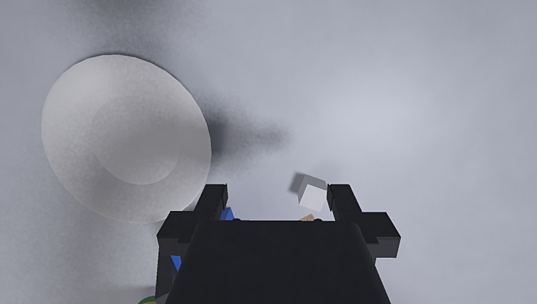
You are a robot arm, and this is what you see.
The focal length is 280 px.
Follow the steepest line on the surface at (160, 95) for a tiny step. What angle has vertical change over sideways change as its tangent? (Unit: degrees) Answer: 27
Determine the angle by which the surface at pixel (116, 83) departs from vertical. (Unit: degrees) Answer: 63
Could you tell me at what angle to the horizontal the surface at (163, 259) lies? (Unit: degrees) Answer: 90
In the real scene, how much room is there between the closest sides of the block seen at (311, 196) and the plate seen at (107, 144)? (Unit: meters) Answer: 0.090
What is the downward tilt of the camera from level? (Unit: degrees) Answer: 74
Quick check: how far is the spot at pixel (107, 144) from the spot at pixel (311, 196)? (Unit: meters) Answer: 0.207
